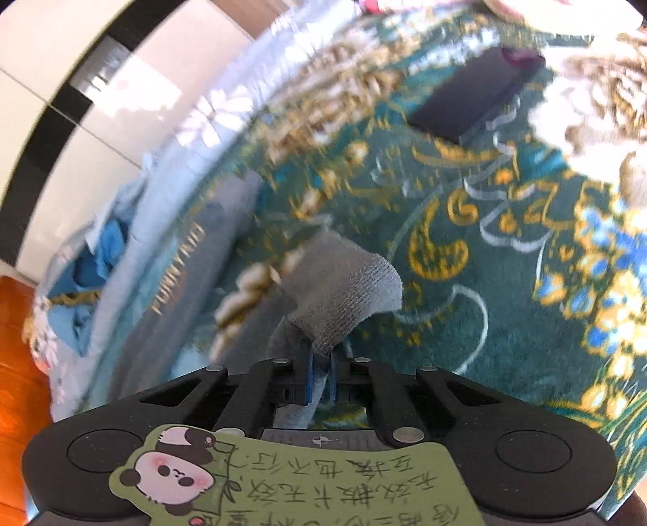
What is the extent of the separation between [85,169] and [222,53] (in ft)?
3.57

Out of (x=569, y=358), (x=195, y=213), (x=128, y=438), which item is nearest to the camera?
(x=128, y=438)

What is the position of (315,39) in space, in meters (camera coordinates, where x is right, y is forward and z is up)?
(-0.009, 0.518, 0.522)

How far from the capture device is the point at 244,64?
60.5 cm

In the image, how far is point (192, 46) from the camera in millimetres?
1286

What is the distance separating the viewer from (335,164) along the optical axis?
302 mm

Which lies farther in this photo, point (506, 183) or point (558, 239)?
point (506, 183)

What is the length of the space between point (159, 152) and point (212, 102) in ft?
0.83

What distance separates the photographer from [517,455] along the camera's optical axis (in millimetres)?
43

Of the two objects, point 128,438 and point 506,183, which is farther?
point 506,183

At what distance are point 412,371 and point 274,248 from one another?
7.59 inches

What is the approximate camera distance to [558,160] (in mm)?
147

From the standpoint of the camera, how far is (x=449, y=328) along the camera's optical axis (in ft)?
0.53

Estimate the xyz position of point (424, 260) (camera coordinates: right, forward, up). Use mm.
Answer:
(68, 190, 10)

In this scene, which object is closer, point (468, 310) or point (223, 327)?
point (468, 310)

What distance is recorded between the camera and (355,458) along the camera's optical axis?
4.7 cm

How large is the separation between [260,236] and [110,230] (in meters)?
0.54

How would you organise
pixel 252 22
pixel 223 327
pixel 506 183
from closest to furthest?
pixel 506 183 → pixel 223 327 → pixel 252 22

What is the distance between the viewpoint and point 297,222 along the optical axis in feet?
0.98

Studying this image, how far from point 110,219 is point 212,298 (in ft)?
1.73

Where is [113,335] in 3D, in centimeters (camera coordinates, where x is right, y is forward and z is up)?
(-51.2, 61.6, -14.8)

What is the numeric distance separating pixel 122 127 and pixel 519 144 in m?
1.92

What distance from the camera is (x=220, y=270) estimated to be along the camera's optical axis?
0.36 m
